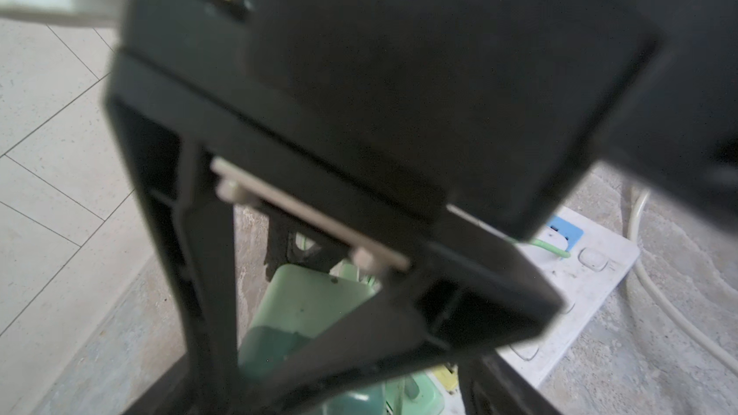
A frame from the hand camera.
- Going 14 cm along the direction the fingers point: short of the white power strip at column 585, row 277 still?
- no
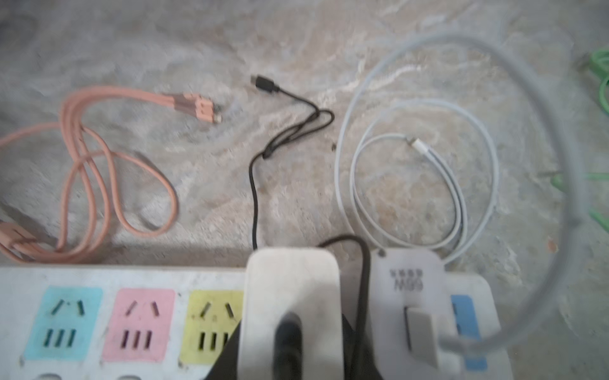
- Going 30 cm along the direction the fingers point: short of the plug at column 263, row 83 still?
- no
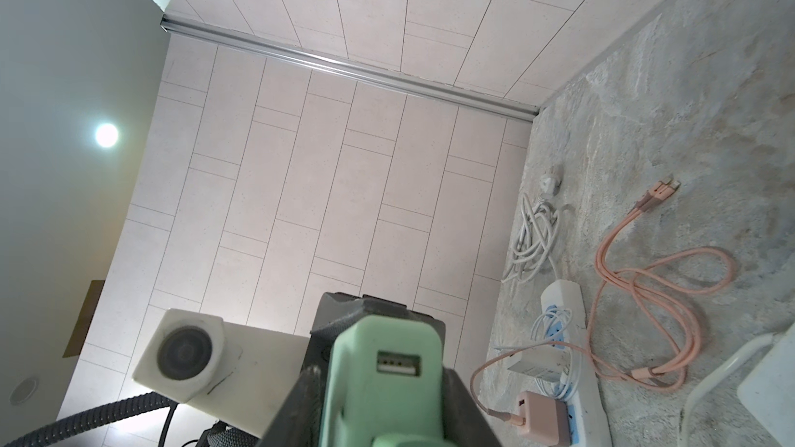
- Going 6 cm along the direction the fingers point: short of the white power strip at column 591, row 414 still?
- yes
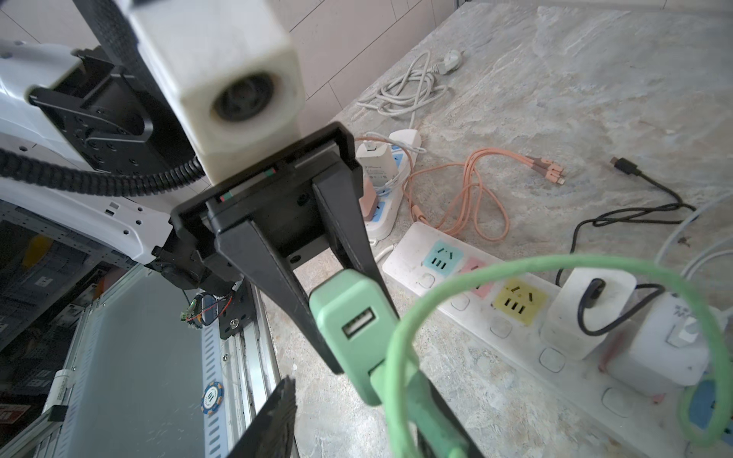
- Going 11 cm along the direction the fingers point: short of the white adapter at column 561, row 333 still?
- no
